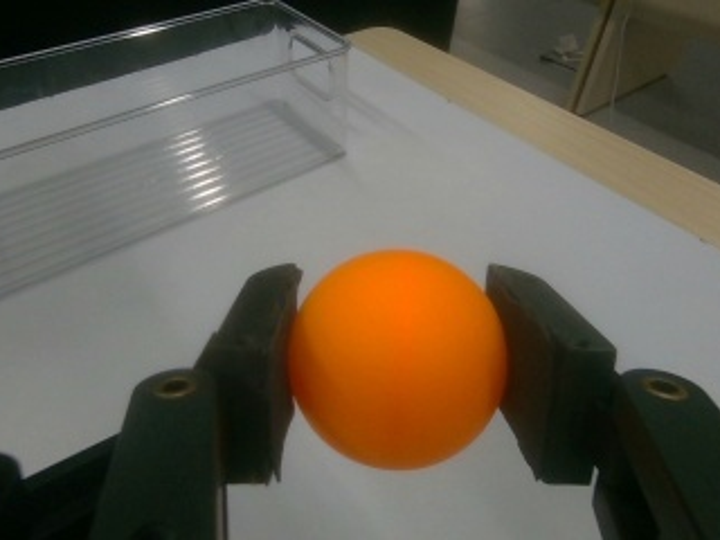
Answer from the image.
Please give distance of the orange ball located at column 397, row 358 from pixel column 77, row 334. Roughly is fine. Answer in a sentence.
The segment joining the orange ball located at column 397, row 358 and pixel column 77, row 334 has a length of 21 centimetres.
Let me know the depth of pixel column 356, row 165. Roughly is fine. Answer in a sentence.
The camera is separated from pixel column 356, row 165 by 32 centimetres.
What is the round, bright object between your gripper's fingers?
An orange ball
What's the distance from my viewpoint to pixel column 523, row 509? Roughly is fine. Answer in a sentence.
In this image, the depth of pixel column 523, row 509 is roughly 18 centimetres.
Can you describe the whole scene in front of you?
My two dark gripper fingers are holding an orange ball above a white surface with a light wood-coloured edge. A clear plastic container sits at the upper left. Beyond the table, a greyish floor is visible in the background.
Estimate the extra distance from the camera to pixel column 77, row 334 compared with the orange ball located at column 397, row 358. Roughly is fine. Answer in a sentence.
From the viewpoint, pixel column 77, row 334 is farther than the orange ball located at column 397, row 358 by approximately 15 centimetres.
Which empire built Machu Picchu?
The Inca Empire
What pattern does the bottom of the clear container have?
Parallel ridges
